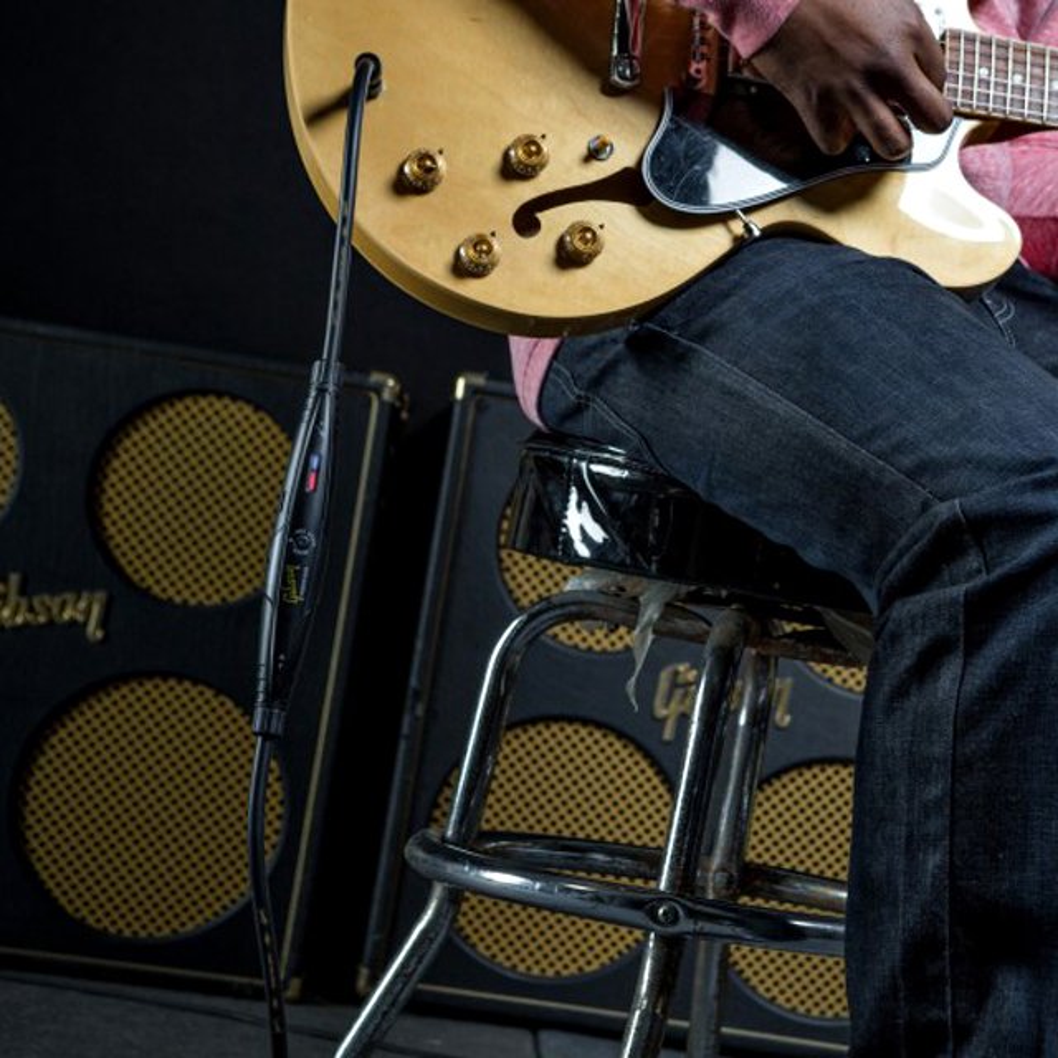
Am I right that the stool leg near (685, 830) is wider than 0.044 meters?
Answer:
nope
Width of the speaker cabinet near (590, 779) please. Measure in meters. Roughly is fine.
Answer:
roughly 0.8 meters
distance from camera to the stool leg near (685, 830) (meters)? Roughly is fine.
Answer:
roughly 1.9 meters
